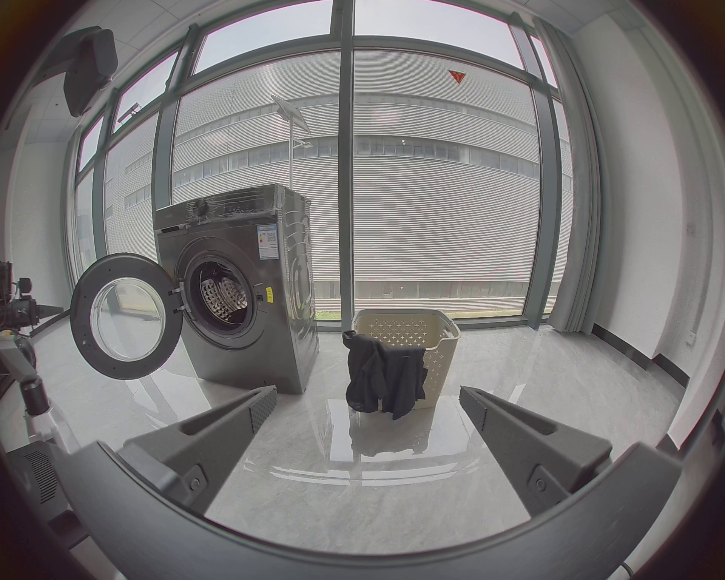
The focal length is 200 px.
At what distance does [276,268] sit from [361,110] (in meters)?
1.119

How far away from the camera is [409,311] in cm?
84.2

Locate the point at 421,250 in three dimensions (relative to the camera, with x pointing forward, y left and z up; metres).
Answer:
(1.230, -0.375, 0.256)

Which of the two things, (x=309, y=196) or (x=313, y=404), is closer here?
(x=313, y=404)

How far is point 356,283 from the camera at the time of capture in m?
1.308

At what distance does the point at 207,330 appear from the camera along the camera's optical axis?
0.686 metres

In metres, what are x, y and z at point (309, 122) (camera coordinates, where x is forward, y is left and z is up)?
(0.980, 0.337, 1.052)

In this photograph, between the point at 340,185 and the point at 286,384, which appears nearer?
the point at 286,384

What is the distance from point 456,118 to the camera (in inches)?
37.37

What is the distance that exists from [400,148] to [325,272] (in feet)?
3.013

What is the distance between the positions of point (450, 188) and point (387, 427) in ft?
4.387

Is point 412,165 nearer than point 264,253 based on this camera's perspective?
No

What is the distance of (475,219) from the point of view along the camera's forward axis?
45.96 inches

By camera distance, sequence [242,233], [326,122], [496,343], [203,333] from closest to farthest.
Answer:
[242,233], [203,333], [326,122], [496,343]

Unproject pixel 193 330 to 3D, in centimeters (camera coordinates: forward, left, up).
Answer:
(68.3, 74.0, -17.8)

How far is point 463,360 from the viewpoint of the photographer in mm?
1010

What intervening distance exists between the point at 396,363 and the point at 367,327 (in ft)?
0.915

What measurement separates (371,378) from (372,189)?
1033 millimetres

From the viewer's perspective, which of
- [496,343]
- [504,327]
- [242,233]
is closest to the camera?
[242,233]

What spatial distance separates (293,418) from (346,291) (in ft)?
2.409

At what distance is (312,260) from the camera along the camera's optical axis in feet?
4.062

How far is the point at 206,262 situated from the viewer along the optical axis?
0.628 m

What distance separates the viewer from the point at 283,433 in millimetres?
599
